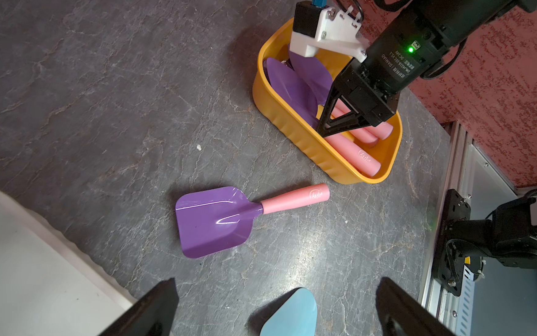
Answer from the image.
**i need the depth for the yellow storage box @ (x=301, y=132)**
28.3 cm or so.

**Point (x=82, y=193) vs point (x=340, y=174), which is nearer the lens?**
Pretty sure it's point (x=82, y=193).

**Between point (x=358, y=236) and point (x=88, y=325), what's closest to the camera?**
That's point (x=88, y=325).

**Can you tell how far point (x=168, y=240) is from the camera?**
Roughly 23.3 cm from the viewpoint.

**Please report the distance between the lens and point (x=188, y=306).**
22.3 cm or so.

